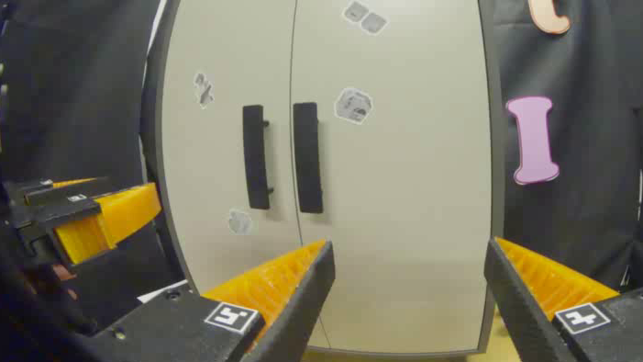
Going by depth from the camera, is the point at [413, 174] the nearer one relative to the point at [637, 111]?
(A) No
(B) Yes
B
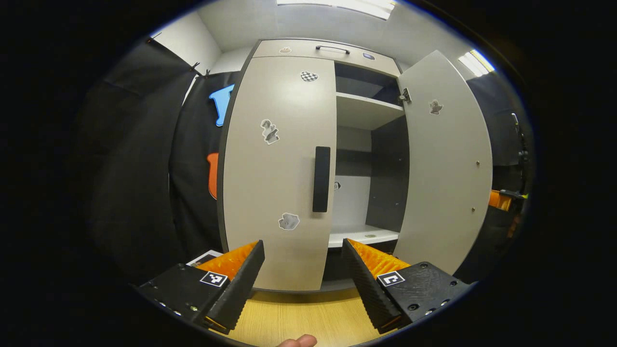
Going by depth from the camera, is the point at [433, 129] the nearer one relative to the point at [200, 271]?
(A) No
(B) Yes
A
